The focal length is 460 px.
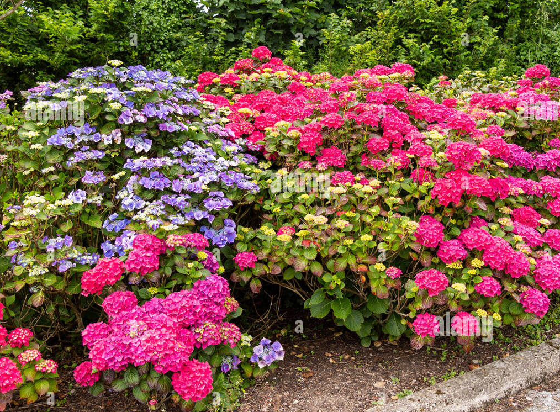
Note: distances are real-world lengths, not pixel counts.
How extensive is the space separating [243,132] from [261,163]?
0.36m

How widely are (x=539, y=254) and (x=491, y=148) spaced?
2.43ft

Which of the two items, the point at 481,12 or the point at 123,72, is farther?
the point at 481,12

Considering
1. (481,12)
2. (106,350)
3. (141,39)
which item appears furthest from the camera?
(481,12)

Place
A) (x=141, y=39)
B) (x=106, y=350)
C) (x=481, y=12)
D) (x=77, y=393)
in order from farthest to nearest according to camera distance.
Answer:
(x=481, y=12), (x=141, y=39), (x=77, y=393), (x=106, y=350)

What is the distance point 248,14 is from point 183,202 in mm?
4753

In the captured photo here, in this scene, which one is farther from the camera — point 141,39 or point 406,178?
point 141,39

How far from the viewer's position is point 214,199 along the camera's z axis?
9.06 feet

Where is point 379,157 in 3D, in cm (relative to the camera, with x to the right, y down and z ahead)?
(70, -34, 322)

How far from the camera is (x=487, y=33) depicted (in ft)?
23.5

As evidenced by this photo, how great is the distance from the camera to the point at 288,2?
6.89 metres

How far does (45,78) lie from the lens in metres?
5.64

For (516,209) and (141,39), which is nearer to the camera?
(516,209)

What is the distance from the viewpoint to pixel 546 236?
9.71 ft

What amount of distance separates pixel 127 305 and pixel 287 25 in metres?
5.62

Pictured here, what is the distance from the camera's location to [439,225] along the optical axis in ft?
8.95

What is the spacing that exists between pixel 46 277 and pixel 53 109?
1041 millimetres

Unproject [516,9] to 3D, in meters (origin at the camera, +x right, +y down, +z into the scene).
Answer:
(4.05, -3.35, 7.75)

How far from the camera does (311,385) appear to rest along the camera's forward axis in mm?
2776

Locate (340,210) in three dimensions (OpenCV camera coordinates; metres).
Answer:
(0.38, 0.03, 2.86)

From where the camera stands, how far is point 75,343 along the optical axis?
10.2 feet

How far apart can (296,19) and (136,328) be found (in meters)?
5.77

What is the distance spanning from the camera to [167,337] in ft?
6.94
